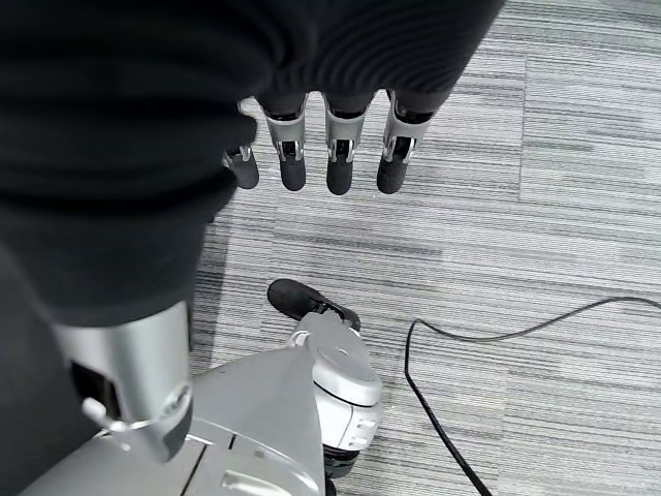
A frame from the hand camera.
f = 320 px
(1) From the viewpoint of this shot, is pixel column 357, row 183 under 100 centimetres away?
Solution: yep
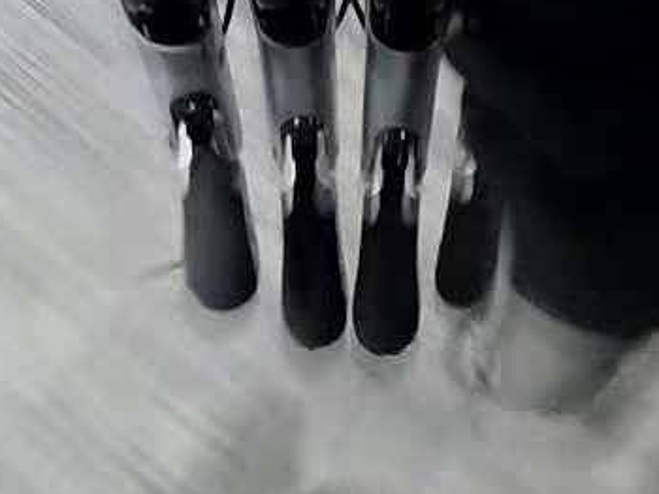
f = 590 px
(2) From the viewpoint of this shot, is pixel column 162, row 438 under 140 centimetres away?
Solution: yep
